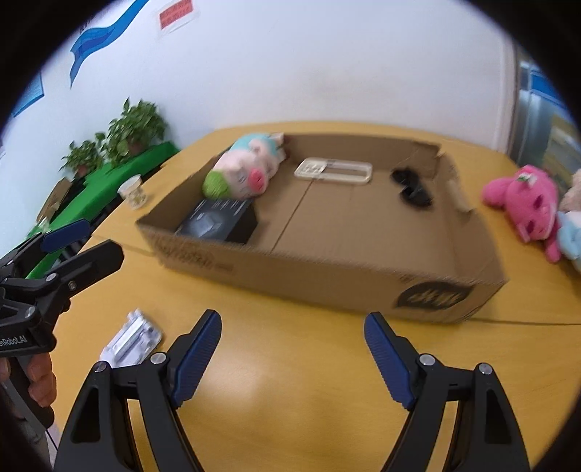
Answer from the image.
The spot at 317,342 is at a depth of 204mm.
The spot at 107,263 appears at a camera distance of 97mm.
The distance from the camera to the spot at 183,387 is 60mm.
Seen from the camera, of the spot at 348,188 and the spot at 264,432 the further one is the spot at 348,188.
